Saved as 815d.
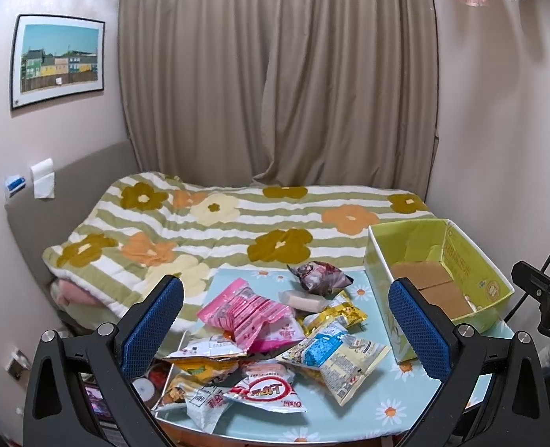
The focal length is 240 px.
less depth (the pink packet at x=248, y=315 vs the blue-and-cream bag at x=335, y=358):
the blue-and-cream bag
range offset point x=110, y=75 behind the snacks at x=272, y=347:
0.811 metres
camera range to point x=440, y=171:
1.285 metres
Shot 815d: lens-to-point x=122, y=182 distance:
1.305 metres
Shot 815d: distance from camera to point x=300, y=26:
1.082 metres
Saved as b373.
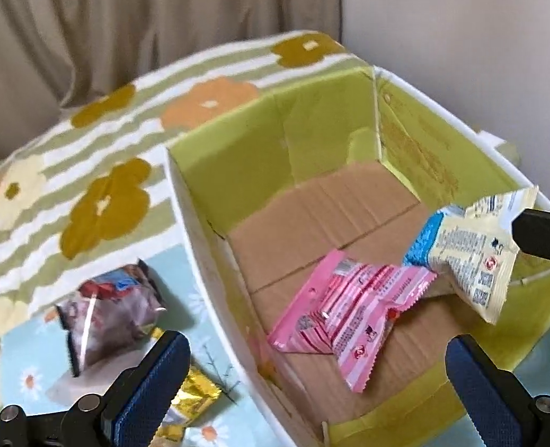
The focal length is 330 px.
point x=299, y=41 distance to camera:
1.063 metres
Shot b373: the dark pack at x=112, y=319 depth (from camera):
0.268 metres
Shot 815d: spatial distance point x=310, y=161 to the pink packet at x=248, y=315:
1.395 metres
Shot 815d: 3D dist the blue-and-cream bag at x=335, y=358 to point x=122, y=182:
1.516 metres
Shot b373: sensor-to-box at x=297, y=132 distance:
0.360 metres
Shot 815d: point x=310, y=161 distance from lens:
1.616 metres
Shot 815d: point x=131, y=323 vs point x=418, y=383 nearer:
point x=131, y=323
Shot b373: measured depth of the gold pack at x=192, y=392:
0.244 metres
